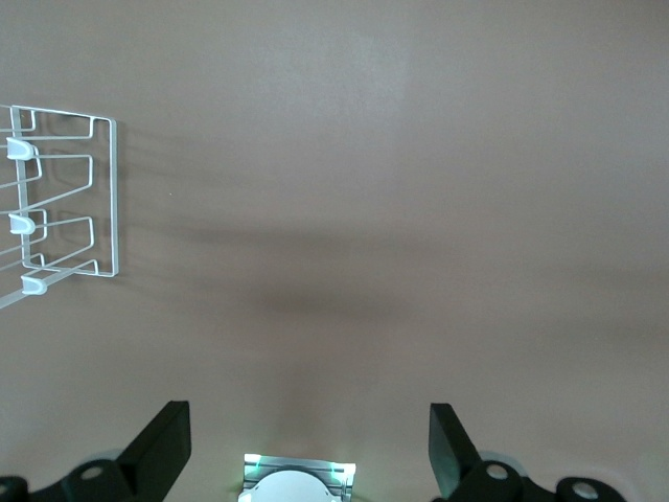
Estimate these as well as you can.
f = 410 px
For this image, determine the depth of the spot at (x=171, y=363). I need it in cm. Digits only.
65.6
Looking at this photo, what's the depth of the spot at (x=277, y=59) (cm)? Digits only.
52.7
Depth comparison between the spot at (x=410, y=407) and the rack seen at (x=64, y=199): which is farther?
spot at (x=410, y=407)
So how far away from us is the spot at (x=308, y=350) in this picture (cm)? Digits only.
64.9
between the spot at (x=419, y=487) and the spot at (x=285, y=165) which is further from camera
spot at (x=419, y=487)
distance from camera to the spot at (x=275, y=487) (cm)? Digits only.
68.8
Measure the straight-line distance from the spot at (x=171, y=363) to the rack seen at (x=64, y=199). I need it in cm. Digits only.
29.5
